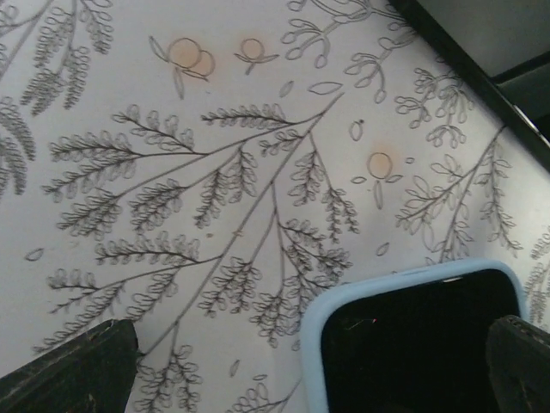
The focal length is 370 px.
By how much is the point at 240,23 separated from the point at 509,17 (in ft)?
0.33

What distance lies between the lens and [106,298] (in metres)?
0.10

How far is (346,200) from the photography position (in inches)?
4.67

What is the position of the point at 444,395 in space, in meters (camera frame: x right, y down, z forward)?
(0.055, 0.061, 0.116)

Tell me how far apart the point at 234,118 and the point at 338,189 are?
0.04 meters

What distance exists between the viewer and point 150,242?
0.346 feet

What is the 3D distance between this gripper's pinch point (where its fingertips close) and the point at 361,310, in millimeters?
22

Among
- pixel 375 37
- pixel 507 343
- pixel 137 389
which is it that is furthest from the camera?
pixel 375 37

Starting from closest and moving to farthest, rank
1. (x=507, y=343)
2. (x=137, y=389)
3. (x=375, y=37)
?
(x=507, y=343), (x=137, y=389), (x=375, y=37)

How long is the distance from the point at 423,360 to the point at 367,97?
88 millimetres

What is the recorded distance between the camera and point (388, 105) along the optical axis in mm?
125

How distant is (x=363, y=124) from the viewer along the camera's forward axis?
0.12 meters

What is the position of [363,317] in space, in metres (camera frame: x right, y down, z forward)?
(0.027, 0.033, 0.109)

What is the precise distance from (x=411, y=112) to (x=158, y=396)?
0.12 metres

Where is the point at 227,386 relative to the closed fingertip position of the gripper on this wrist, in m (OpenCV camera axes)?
(-0.023, 0.017, 0.012)

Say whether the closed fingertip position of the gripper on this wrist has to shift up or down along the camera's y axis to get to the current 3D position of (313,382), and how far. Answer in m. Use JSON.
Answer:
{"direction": "down", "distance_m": 0.018}

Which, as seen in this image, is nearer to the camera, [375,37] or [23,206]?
[23,206]

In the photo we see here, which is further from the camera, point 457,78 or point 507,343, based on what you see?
point 457,78

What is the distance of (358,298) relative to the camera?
4.29 inches

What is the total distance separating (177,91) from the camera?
110mm

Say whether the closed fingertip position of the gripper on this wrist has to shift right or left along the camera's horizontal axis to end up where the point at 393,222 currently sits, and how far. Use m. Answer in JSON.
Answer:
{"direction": "right", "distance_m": 0.030}

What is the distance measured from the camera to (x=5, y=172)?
10.0 centimetres

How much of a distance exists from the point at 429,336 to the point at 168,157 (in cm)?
9.7

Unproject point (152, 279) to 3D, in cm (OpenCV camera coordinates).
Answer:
(-3.3, 2.0, 10.5)

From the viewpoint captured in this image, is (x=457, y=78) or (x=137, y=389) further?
(x=457, y=78)

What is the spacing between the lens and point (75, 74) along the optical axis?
4.13 inches

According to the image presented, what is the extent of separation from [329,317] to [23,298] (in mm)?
80
